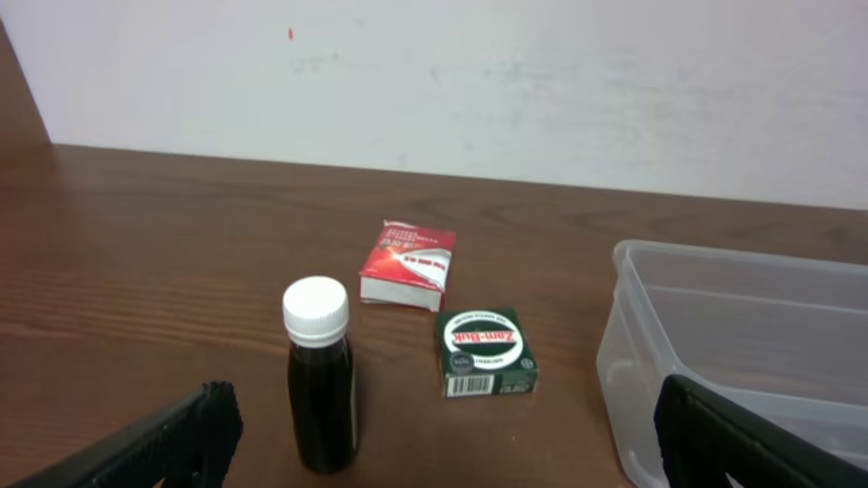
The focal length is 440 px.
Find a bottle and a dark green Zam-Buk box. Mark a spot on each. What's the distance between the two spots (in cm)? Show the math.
Bottle: pixel (320, 372), depth ≈ 20.8 cm
Dark green Zam-Buk box: pixel (486, 358), depth ≈ 29.6 cm
Difference across the image ≈ 8.9 cm
Depth difference = 29.6 - 20.8 = 8.8 cm
Distance = sqrt(difference across the image^2 + depth difference^2) = sqrt(8.9^2 + 8.8^2) = 12.5 cm
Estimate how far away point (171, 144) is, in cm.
61.7
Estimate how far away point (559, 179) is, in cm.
61.3
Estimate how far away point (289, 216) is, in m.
0.49
